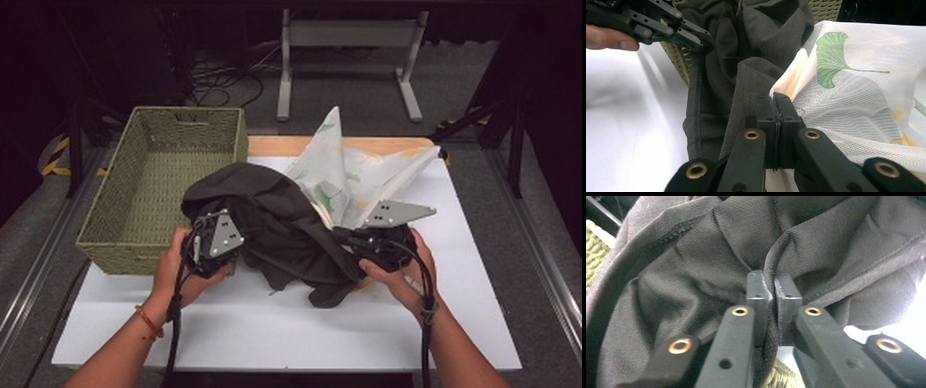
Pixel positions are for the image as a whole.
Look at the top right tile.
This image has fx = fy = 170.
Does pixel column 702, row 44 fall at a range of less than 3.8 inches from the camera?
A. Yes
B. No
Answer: B
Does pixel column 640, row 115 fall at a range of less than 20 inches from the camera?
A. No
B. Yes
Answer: B
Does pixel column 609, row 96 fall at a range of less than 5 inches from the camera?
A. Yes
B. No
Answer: B
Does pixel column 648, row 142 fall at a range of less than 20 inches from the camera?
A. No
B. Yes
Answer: B
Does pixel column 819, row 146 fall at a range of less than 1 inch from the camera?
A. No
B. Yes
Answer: A
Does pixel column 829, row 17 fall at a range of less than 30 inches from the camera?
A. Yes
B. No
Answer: A
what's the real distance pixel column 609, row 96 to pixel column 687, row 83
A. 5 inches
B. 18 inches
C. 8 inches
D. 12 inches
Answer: A
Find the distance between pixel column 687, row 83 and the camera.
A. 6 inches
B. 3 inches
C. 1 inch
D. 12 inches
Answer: D
